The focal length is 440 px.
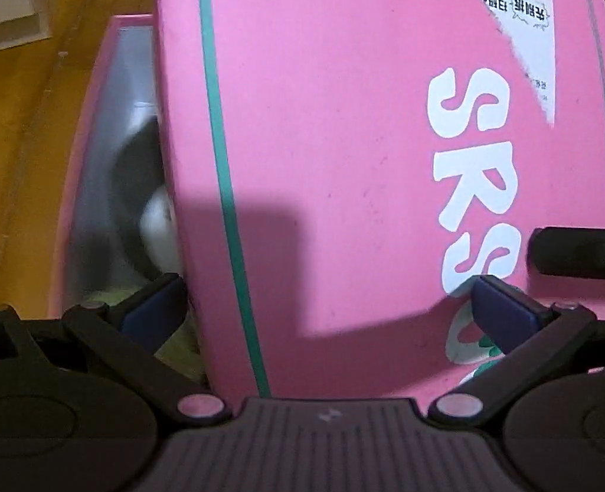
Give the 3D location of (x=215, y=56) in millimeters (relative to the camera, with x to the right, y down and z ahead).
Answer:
(-23, -49, 106)

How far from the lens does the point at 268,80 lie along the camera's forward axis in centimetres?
11.1

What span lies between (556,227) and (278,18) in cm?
12.7

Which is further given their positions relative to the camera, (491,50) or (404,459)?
(491,50)

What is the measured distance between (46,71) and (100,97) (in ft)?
0.60

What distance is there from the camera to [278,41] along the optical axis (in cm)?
11.0

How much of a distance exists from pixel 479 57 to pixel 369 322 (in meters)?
0.10

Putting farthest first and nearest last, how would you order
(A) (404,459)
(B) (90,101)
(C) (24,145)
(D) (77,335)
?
(C) (24,145) → (B) (90,101) → (D) (77,335) → (A) (404,459)

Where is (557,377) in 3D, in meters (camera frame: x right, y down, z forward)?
(0.048, 0.027, 0.072)

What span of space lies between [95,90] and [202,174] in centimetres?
19.0

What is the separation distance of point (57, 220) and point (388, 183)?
0.30 metres

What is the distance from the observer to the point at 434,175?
0.13 metres

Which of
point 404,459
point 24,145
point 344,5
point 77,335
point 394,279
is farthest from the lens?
point 24,145

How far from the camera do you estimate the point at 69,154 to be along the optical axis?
341 mm

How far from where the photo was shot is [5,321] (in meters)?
0.08

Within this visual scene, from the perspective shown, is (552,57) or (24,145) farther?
(24,145)

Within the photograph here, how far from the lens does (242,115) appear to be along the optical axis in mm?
112

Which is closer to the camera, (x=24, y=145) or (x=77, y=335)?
(x=77, y=335)

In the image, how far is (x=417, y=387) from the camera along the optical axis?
0.467 ft

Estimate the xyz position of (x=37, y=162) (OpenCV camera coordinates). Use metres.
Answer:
(-0.234, -0.063, 0.332)

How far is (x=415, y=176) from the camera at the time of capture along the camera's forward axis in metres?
0.13

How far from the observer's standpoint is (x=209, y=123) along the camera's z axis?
11.0 centimetres
